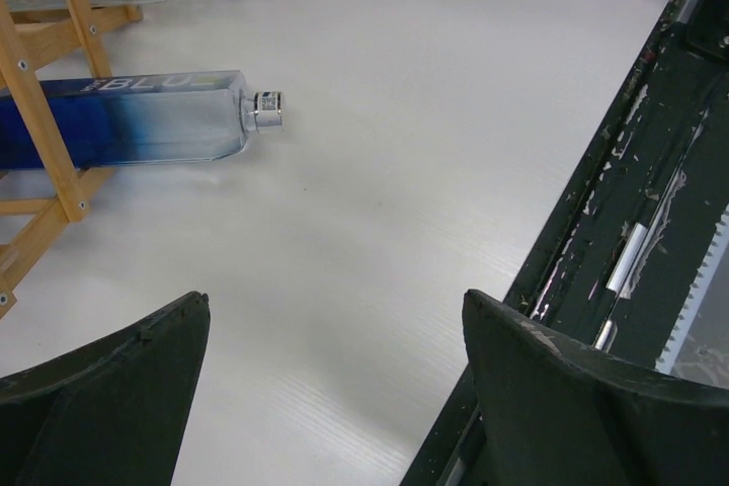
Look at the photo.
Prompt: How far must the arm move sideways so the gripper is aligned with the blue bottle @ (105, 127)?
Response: 18.2 centimetres to the left

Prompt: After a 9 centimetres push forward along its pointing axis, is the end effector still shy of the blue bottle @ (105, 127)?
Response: yes

